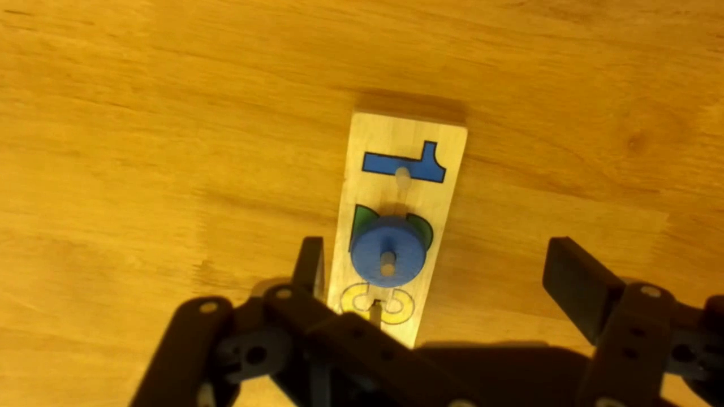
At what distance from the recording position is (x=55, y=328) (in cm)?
26.2

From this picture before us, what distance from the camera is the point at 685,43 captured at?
6.95 inches

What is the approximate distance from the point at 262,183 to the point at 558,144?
14.7 cm

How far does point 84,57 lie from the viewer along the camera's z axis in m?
0.192

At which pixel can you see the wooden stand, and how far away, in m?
[430,197], 0.202 m

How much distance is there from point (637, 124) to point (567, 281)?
9.6cm

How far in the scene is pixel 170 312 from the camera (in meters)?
0.252

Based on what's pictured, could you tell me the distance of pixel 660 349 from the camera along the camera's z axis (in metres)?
0.086

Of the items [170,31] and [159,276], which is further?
[159,276]

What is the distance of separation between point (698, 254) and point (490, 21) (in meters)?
0.165

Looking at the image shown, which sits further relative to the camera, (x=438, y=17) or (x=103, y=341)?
(x=103, y=341)

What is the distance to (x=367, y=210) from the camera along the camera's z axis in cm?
20.4

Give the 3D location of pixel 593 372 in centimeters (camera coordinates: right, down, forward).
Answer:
(4.2, 3.1, 7.6)

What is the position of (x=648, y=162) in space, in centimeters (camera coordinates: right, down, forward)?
(13.6, -2.0, 19.9)

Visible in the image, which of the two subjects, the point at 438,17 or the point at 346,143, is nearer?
the point at 438,17

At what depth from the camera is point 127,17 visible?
184 millimetres

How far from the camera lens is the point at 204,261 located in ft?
0.773

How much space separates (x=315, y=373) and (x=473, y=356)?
0.118 ft
